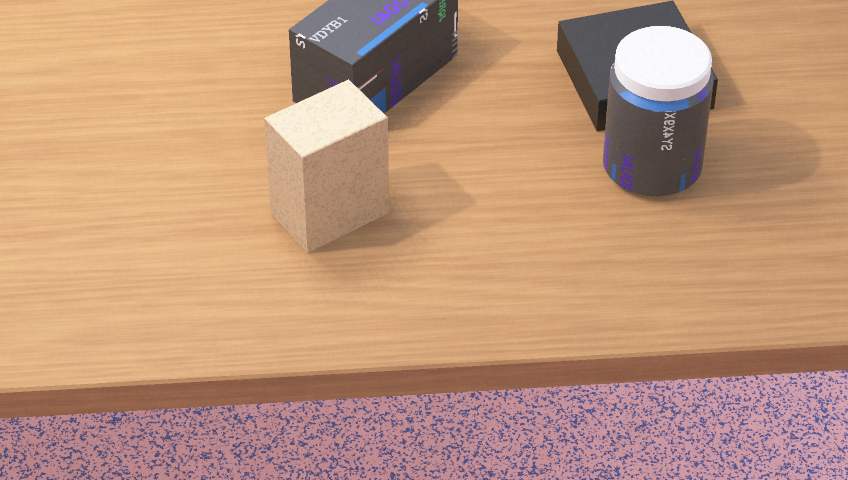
Prompt: What's the range from the camera to the jar at <658, 111>? (in feet)
Response: 4.8 feet.

Prompt: How far does the camera sit from the box at <328, 165>? (in feet)
Response: 4.8 feet.

Prompt: depth of pixel <419, 261>
(in feet)
Response: 4.9 feet.

Prompt: How far away does pixel <347, 54> sit from the point where this was shot? (in feet)
Response: 5.1 feet.

Prompt: How far into the scene is pixel <709, 153>, counting from the camera? (in feet)
Response: 5.2 feet.

Prompt: How distant is the jar at <658, 111> from pixel <639, 178>? (in feet)
Response: 0.2 feet.

